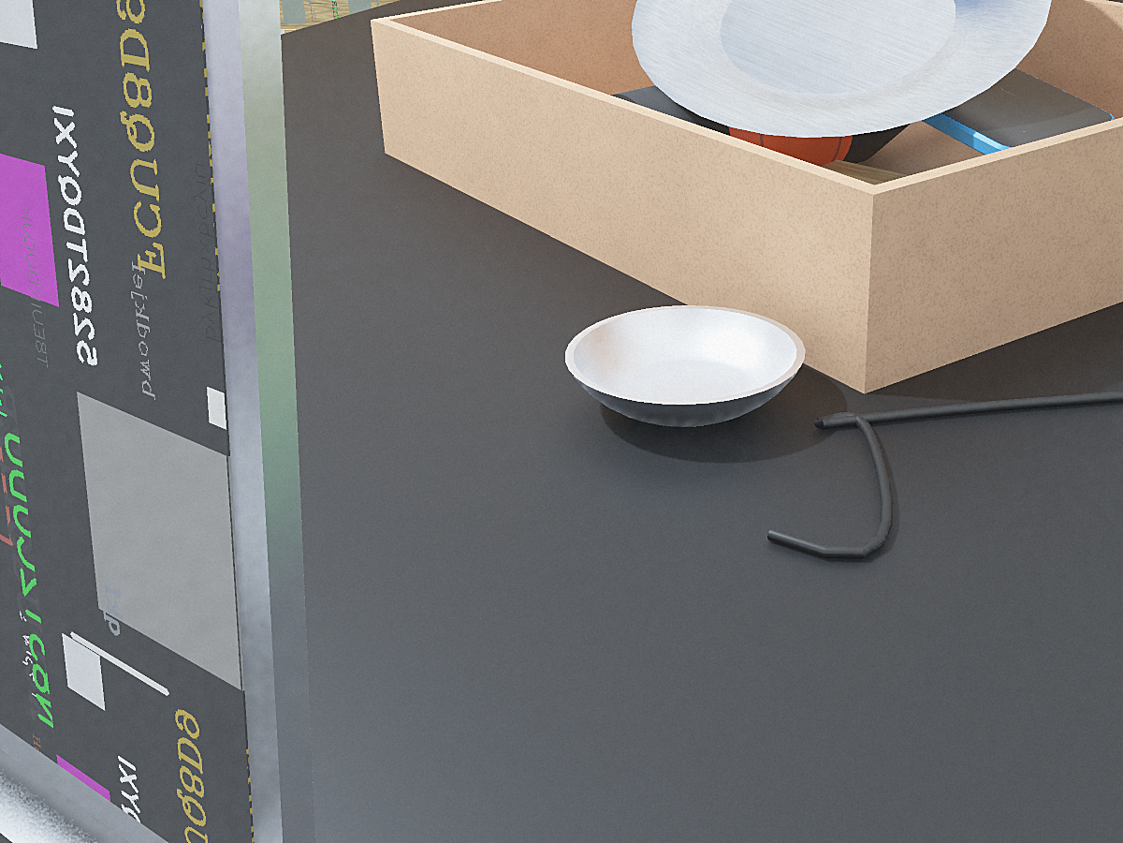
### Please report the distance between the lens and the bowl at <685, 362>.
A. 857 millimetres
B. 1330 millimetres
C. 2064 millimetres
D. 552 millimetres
D

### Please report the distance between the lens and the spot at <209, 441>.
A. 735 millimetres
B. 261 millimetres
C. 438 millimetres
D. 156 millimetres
B

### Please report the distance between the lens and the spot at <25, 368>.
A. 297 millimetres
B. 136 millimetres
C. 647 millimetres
A

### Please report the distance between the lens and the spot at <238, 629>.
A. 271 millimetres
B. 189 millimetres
A

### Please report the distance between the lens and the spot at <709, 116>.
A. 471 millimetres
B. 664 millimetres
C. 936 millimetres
B

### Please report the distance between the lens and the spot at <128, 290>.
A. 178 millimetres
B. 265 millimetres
B

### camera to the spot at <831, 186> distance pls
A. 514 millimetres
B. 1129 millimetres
A

